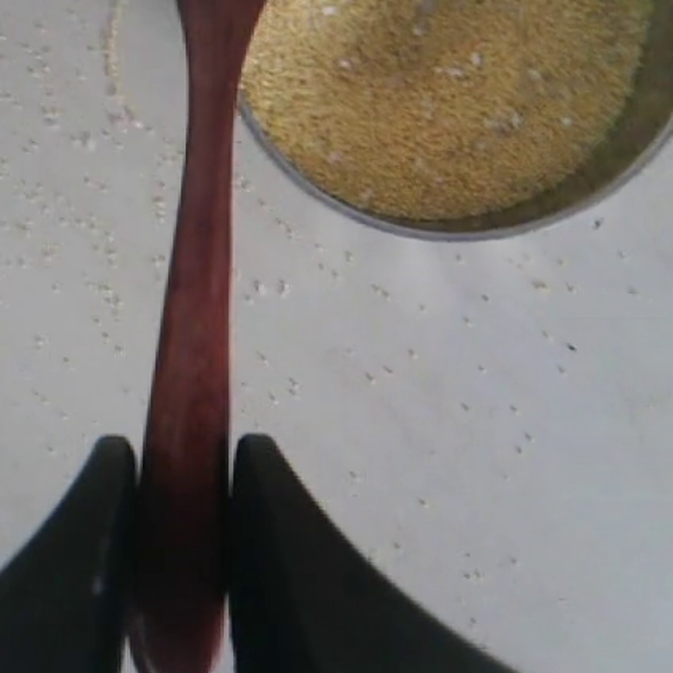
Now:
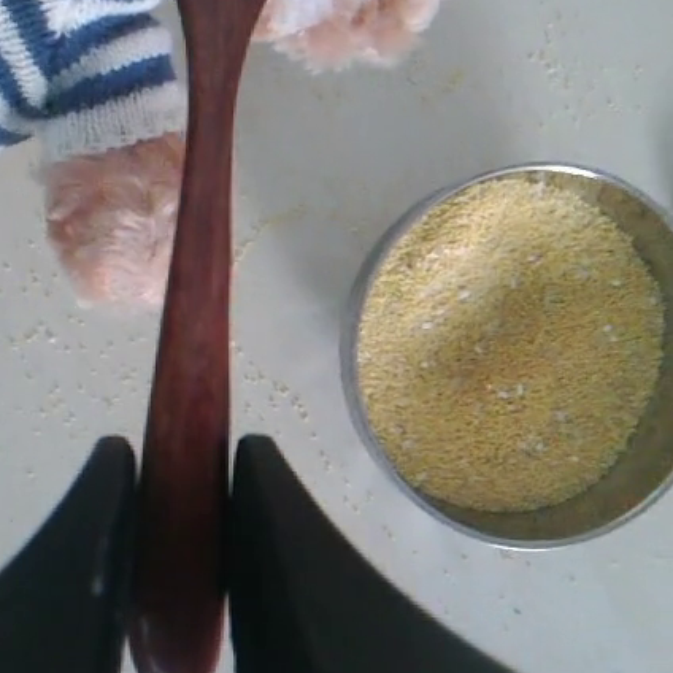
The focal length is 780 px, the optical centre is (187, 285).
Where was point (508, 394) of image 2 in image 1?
[462, 70]
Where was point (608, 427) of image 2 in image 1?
[603, 70]
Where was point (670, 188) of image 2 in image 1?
out of view
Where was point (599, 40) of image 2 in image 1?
out of view
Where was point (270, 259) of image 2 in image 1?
[154, 10]
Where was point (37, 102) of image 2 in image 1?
out of view
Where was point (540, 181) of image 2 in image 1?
out of view
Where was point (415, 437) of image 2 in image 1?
[345, 148]
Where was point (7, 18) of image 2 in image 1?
out of view
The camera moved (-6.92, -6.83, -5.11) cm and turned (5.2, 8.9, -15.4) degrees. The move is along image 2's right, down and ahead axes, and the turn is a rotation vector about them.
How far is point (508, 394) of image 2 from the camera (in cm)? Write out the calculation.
Match in image 1: (462, 70)
Lens distortion: small
With the camera's turn undone = (462, 70) rotated by (-5.2, -8.9, 15.4) degrees = (364, 211)
Shift in y = 211 - 394 = -183 px
Pixels from centre = 211 - 285 = -74 px
Depth = (focal length * move down - pixels from centre * move ahead) / shift = (780 * (-6.83) - (-74) * (-5.11)) / (-183) = (-5327.4 - 378.14) / (-183) = -5705.54 / (-183) = 31.2 cm
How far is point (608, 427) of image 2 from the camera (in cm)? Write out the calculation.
Match in image 1: (603, 70)
Lens distortion: small
With the camera's turn undone = (603, 70) rotated by (-5.2, -8.9, 15.4) degrees = (483, 248)
Shift in y = 248 - 427 = -179 px
Pixels from centre = 248 - 285 = -37 px
Depth = (focal length * move down - pixels from centre * move ahead) / shift = (780 * (-6.83) - (-37) * (-5.11)) / (-179) = (-5327.4 - 189.07) / (-179) = -5516.47 / (-179) = 30.8 cm
